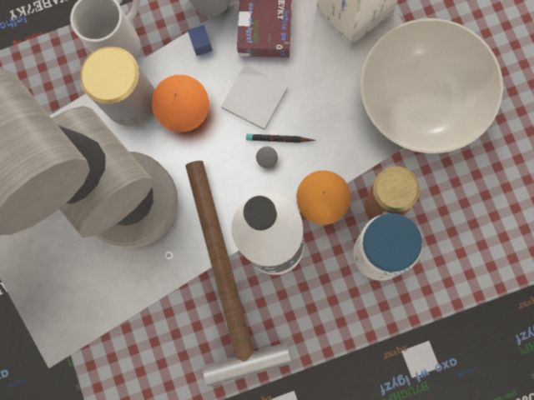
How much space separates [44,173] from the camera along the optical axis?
0.559 metres

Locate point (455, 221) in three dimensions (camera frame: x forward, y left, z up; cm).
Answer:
(92.9, -24.7, -2.8)

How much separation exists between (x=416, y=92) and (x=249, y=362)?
1.375ft

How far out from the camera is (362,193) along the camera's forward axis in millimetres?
942

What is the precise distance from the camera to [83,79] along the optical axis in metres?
0.874

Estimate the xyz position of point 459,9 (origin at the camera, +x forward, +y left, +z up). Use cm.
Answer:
(97.7, -26.5, 26.2)

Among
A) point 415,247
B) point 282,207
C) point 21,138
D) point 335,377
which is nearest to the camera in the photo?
point 21,138

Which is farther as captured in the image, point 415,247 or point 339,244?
point 339,244

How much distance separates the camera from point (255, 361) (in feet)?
2.912

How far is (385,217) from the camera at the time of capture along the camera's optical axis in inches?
31.21

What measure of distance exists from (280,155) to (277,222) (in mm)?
290

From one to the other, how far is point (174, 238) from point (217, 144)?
140 mm

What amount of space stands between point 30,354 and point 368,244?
1131mm

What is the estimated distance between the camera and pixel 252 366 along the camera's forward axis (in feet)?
2.909

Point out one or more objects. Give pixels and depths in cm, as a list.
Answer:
- ball (266, 157): 92.7 cm
- tile (254, 97): 96.2 cm

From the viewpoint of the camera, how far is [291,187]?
948 millimetres

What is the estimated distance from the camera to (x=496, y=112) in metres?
0.892
